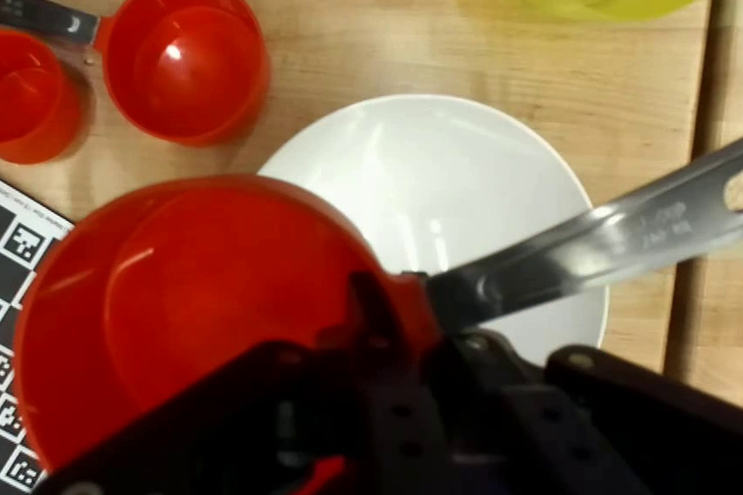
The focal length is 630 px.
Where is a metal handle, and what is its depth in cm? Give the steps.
Pixel: (670, 221)
Edge pixels: (609, 203), (641, 273)
Size in the image = sqrt((641 - 609)^2 + (273 - 203)^2) = 77 px
Physical size: about 1.9 cm
Depth = focal length * physical size / size in the image = 630 * 1.9 / 77 = 15.5 cm
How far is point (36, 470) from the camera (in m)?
0.334
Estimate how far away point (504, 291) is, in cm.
16.1
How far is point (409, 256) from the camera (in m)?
0.324
